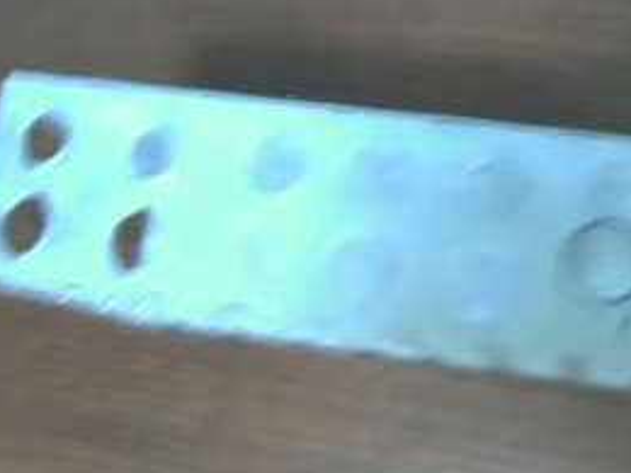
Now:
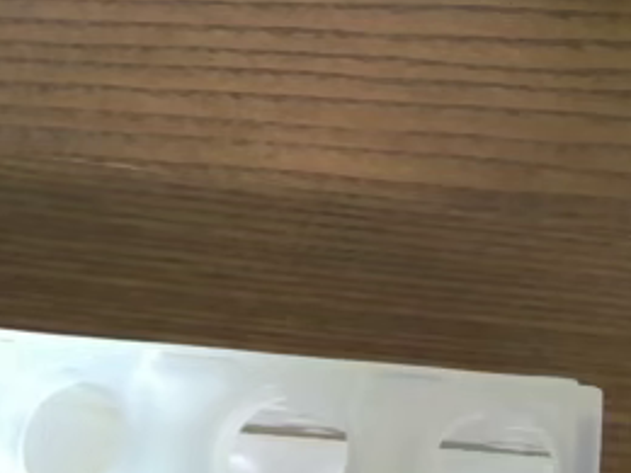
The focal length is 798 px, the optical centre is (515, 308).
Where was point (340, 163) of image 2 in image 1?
[505, 35]
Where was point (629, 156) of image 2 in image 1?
out of view
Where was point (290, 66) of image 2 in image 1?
out of view
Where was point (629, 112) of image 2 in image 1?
out of view
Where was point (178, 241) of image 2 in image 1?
[385, 93]
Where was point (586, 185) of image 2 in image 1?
out of view
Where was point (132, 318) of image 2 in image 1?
hidden
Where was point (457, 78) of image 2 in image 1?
out of view
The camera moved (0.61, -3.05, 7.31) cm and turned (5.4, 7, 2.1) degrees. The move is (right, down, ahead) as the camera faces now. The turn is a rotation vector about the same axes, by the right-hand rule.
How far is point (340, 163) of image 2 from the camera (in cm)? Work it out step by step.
In image 1: (505, 35)
Lens distortion: small
With the camera's turn undone = (505, 35) rotated by (-5.4, -7, -2.1) degrees = (400, 117)
Shift in x = 400 − 340 = 60 px
Pixels from centre = 400 − 515 = -115 px
Depth = (focal length × move right − pixels from centre × move ahead) / shift = (798 × 0.61 − (-115) × 7.31) / 60 = (486.78 − (-840.65)) / 60 = 1327.43 / 60 = 22.1 cm
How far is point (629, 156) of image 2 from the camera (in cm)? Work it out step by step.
In image 1: out of view, so can't triangulate
Depth by eye ≈ 23.3 cm
